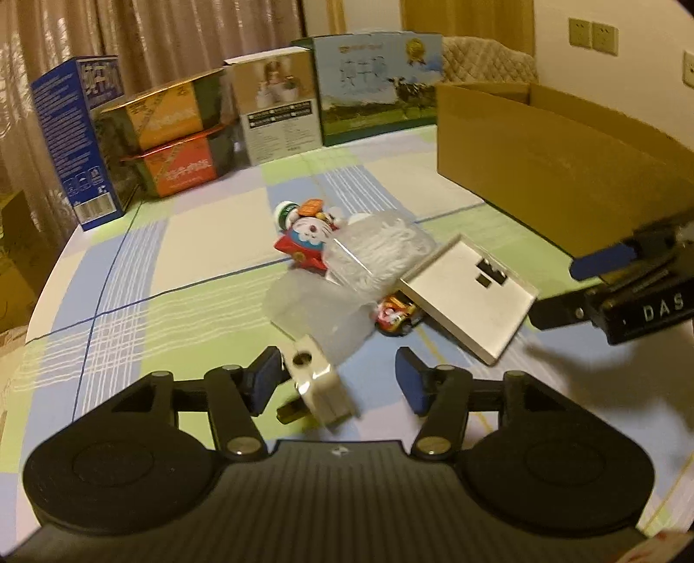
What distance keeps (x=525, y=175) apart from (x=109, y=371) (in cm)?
42.0

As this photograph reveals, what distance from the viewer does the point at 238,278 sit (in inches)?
11.27

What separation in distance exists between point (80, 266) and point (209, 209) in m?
0.203

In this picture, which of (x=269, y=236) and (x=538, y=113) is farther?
(x=269, y=236)

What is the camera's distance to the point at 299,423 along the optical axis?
0.175 metres

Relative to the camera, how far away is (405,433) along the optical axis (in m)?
0.163

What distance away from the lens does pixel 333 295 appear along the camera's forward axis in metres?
0.233

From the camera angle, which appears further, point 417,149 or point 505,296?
point 417,149

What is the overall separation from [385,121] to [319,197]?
0.861 feet

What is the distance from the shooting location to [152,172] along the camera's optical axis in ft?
1.330

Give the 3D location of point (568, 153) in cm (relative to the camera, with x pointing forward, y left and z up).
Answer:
(21.4, -19.7, 10.5)

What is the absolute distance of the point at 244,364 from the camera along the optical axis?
213 mm

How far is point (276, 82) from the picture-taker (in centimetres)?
42.7

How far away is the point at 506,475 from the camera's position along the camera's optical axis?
0.154ft

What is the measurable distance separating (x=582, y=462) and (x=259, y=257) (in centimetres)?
29.7

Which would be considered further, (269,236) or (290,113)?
(290,113)

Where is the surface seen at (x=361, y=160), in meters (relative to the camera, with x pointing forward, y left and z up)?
(0.464, -0.032, 0.170)

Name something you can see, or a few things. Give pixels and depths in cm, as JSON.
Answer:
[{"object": "worktop", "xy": [208, 243], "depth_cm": 33.6}]
